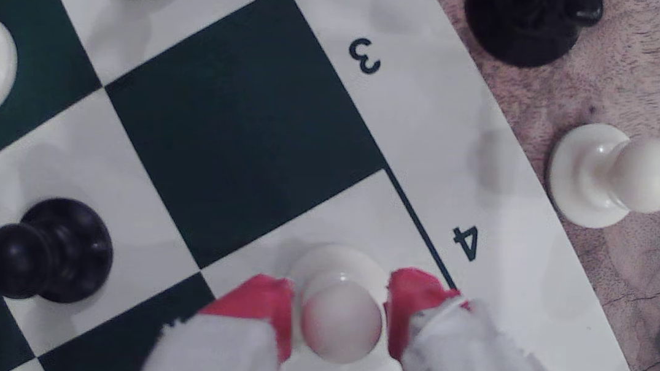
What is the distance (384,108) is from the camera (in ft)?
0.424

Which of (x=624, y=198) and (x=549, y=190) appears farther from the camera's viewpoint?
(x=549, y=190)

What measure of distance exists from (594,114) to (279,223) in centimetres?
6.0

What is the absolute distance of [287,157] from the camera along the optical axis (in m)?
0.129

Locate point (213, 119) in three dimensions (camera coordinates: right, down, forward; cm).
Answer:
(-2.0, -1.1, 12.9)

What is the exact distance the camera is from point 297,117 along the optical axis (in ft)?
0.424

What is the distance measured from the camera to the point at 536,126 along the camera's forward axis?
0.431ft

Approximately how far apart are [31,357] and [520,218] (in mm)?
93

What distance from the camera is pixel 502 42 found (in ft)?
0.419

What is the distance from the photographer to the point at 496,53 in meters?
0.130

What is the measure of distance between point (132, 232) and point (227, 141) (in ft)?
0.076

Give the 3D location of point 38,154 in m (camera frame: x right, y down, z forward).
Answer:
(-0.052, -0.005, 0.129)

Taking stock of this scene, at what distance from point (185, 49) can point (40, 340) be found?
0.197 ft

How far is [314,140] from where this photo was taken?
0.424ft

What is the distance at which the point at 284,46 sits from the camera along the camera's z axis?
5.09 inches

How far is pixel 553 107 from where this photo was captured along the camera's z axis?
13.1 centimetres

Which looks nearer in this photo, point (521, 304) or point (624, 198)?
point (624, 198)

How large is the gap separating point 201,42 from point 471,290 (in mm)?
64

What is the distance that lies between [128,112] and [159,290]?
0.104ft

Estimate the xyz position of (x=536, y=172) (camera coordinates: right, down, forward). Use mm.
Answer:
(37, -2, 131)
